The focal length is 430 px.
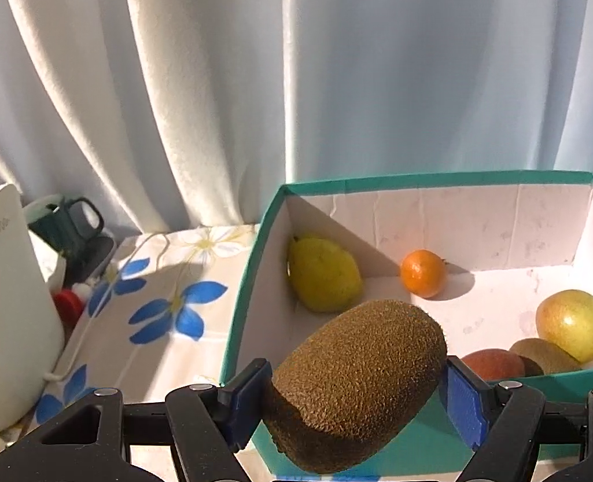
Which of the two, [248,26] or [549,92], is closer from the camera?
[248,26]

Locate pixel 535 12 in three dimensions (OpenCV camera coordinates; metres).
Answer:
(0.247, -0.252, 0.366)

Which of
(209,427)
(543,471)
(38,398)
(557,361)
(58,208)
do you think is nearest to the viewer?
(209,427)

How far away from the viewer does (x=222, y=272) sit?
461 millimetres

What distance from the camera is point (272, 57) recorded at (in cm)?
40.5

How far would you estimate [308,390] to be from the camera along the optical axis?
0.119 metres

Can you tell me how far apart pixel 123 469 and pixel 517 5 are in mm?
495

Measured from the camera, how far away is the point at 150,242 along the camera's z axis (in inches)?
20.95

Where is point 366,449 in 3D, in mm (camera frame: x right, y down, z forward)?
(19, 61, 115)

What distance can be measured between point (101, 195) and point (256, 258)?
334mm

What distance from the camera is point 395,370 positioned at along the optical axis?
0.121 meters

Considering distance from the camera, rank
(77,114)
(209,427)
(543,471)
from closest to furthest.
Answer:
(209,427) < (543,471) < (77,114)

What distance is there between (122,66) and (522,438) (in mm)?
508

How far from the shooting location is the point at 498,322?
1.109 ft

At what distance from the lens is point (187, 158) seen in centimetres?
46.6

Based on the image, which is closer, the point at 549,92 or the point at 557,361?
the point at 557,361

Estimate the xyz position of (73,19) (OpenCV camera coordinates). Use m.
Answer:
(-0.247, -0.237, 0.377)

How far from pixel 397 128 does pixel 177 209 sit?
288 millimetres

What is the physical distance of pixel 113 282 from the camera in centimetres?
48.0

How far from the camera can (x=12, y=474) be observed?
0.056 meters

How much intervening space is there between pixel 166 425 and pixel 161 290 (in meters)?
0.382

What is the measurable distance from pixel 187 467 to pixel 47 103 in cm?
53.4

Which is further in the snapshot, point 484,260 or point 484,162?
point 484,162
